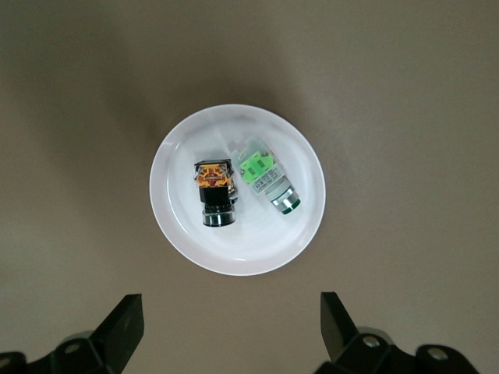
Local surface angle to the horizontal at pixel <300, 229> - 22 degrees
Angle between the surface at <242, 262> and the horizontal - 25 degrees
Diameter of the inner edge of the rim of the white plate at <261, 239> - 0.17 m
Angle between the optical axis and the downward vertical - 16 degrees
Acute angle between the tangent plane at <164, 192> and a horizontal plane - 28 degrees
